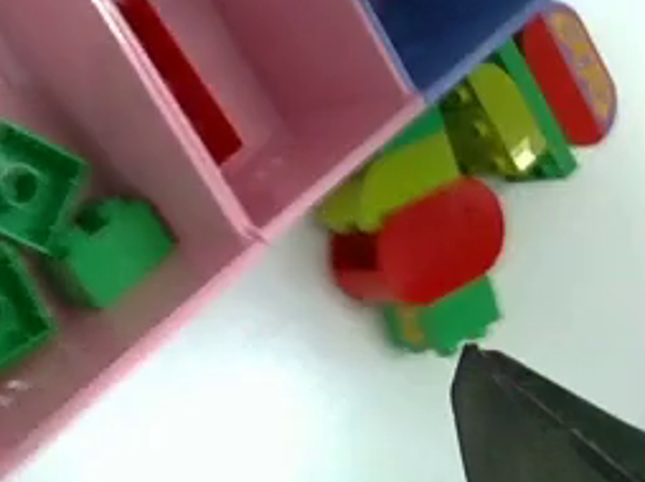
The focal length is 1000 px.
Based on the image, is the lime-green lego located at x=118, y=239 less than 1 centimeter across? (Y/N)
N
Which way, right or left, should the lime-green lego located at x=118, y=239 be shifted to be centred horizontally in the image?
right
